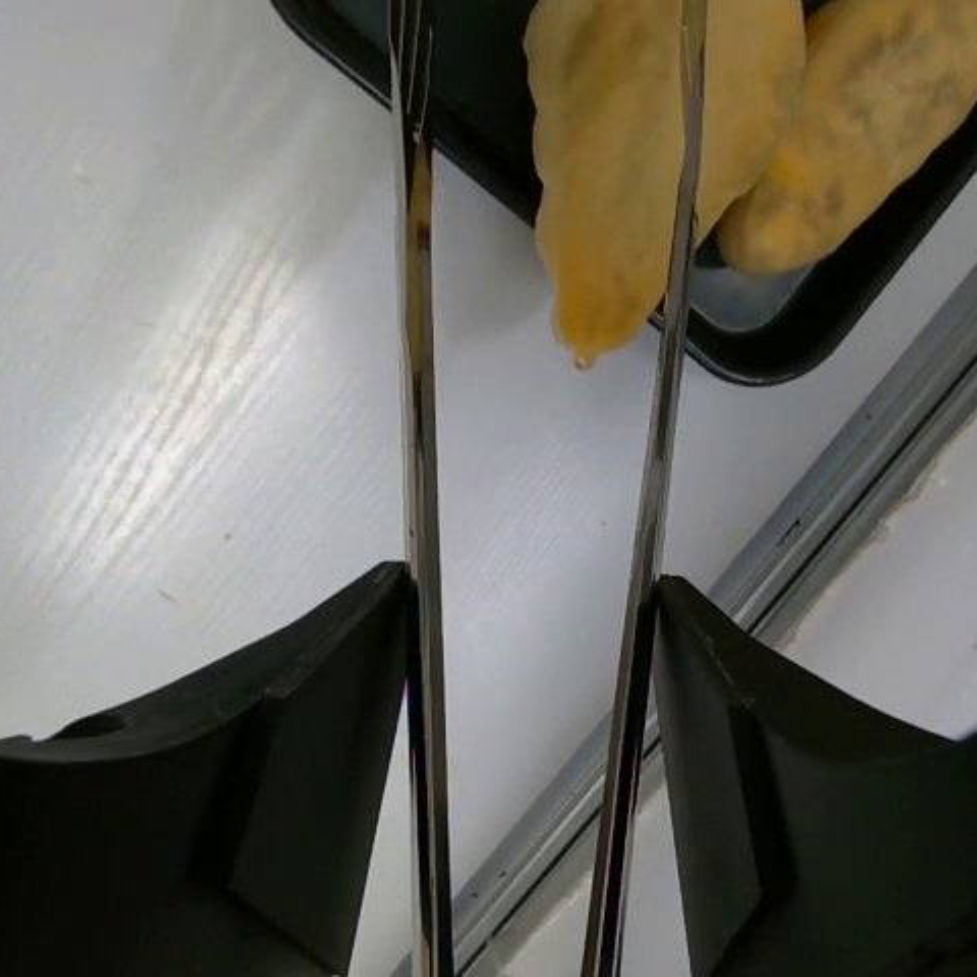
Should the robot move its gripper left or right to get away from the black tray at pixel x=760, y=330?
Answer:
left
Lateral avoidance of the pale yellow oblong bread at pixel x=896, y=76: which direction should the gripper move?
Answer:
left
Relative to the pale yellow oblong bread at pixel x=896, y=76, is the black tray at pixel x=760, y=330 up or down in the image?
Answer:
down
